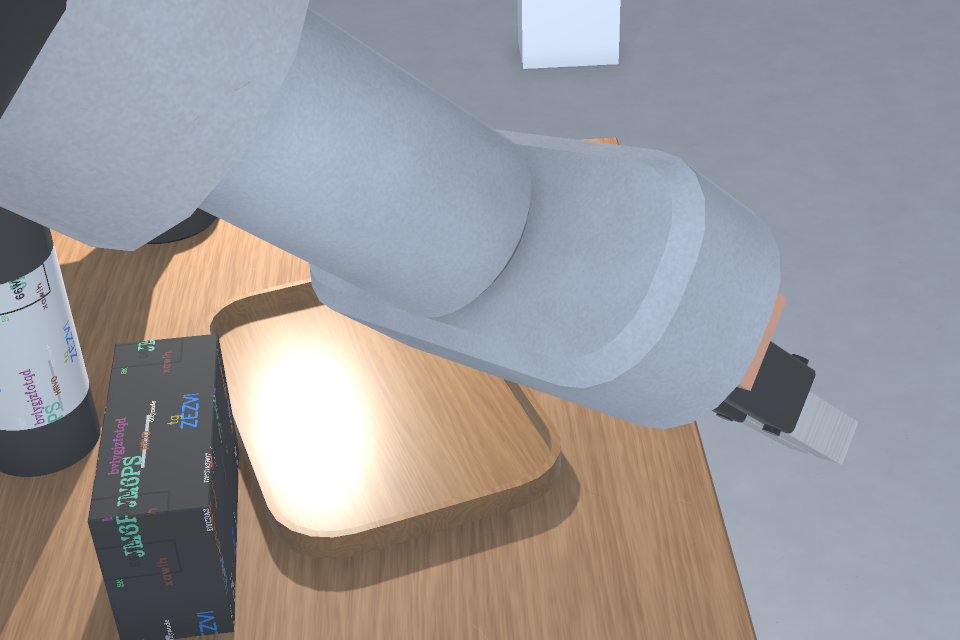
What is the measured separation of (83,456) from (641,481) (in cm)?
37.1

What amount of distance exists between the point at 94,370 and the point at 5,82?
0.845 metres

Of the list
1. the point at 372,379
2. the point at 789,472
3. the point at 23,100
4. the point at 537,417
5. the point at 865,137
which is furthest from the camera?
the point at 865,137

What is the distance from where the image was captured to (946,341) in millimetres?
1985

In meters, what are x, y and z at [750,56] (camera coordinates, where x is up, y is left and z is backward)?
(0.549, -0.564, -2.809)

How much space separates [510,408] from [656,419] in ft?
2.174

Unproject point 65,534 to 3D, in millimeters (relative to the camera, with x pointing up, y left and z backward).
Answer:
(-134, 259, -843)

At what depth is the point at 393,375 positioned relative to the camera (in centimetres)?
96.0

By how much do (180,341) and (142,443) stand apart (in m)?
0.097

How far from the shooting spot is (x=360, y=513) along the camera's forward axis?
2.773ft

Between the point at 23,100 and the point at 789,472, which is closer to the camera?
the point at 23,100

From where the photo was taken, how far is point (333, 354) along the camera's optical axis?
38.68 inches

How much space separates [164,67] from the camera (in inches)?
7.90

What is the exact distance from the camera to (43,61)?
0.629 ft

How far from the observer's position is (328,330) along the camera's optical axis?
100.7 centimetres

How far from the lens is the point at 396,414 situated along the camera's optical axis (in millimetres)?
924

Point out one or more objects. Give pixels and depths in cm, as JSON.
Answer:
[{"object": "box", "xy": [167, 491], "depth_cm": 72.7}]

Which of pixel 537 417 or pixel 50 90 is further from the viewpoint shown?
pixel 537 417
